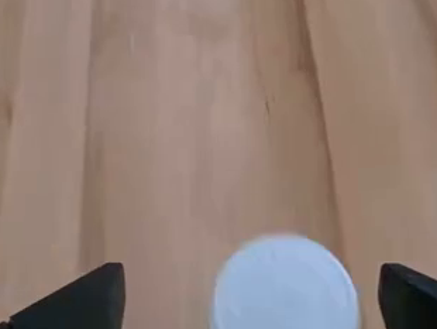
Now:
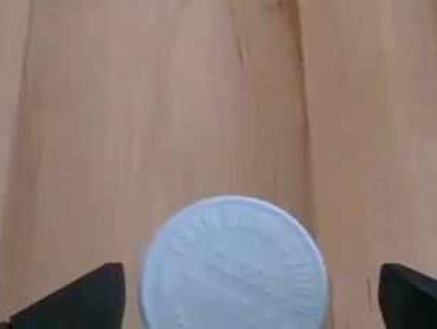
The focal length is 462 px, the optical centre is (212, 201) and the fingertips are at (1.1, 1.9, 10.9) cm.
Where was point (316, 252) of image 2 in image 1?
[345, 276]
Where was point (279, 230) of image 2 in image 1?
[314, 261]
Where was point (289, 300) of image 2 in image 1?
[325, 316]
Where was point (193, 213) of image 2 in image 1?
[243, 254]
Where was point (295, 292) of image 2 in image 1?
[329, 310]
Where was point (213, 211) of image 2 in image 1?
[258, 249]
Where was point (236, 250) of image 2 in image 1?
[281, 280]
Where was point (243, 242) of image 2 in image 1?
[284, 273]
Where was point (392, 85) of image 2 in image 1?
[403, 127]
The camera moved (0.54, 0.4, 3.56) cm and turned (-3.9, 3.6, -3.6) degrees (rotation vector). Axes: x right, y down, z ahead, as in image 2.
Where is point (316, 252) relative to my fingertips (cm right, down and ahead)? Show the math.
In image 1: (345, 276)
Lens distortion: small
With the camera's turn undone = (345, 276) rotated by (3.9, -3.6, 3.6) degrees = (309, 250)
Shift in x = 309 - 316 = -7 px, too small to triangulate
Estimated depth ≈ 10.6 cm
Right of the camera = (x - centre x) * depth / focal length = (316 - 212) * 10.6 / 462 = 2.4 cm
Down from the camera = (y - centre y) * depth / focal length = (252 - 201) * 10.6 / 462 = 1.2 cm
From the fingertips = (right, down, depth) - fingertips = (2.4, 1.2, 10.6) - (1.1, 1.9, 10.9) = (1.3, -0.7, -0.3) cm
Is that point where the fingertips would close? yes
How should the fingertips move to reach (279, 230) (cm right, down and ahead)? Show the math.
In image 1: (314, 261)
Lens distortion: small
With the camera's turn undone = (314, 261) rotated by (3.9, -3.6, 3.6) degrees = (280, 234)
Shift in y = 234 - 230 = 4 px, too small to triangulate
Estimated depth ≈ 10.7 cm
Right of the camera = (x - centre x) * depth / focal length = (279 - 212) * 10.7 / 462 = 1.6 cm
Down from the camera = (y - centre y) * depth / focal length = (230 - 201) * 10.7 / 462 = 0.7 cm
From the fingertips = (right, down, depth) - fingertips = (1.6, 0.7, 10.7) - (1.1, 1.9, 10.9) = (0.5, -1.2, -0.2) cm
Is that point where the fingertips would close? maybe
